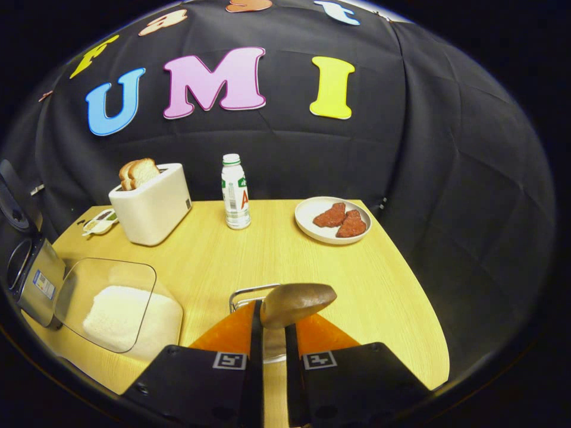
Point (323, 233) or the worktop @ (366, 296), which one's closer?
the worktop @ (366, 296)
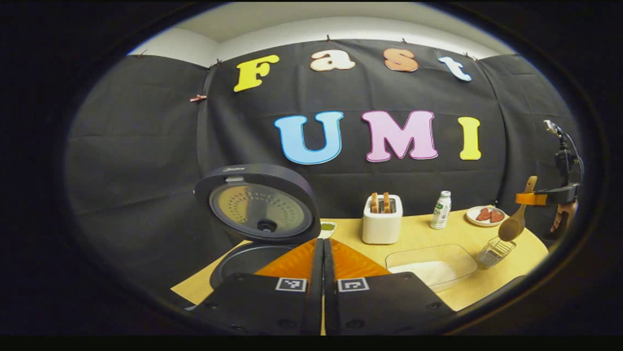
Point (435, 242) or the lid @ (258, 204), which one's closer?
the lid @ (258, 204)
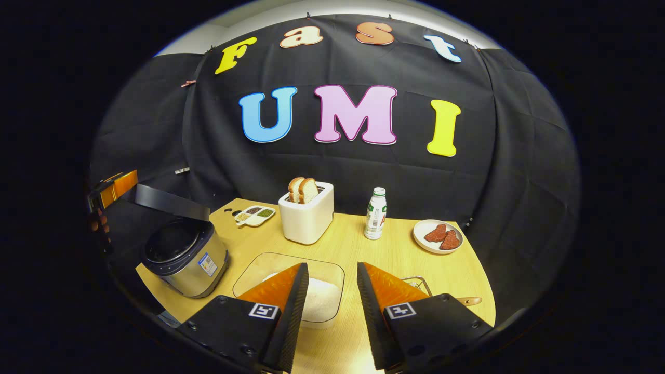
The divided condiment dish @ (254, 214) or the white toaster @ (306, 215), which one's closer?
the white toaster
